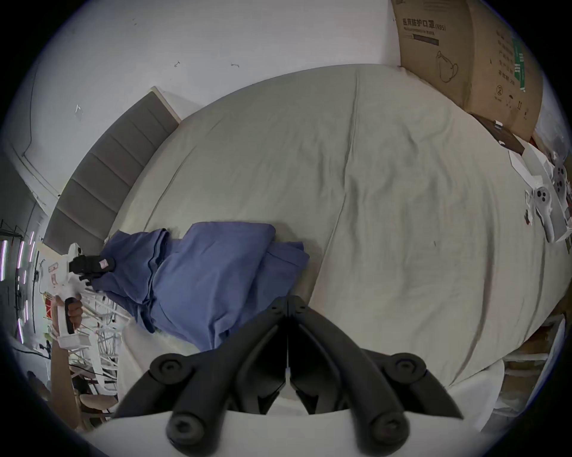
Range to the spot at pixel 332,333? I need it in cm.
6.4 cm.
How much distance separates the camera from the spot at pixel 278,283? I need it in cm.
16.5 cm.
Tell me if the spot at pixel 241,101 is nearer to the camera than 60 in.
Yes.
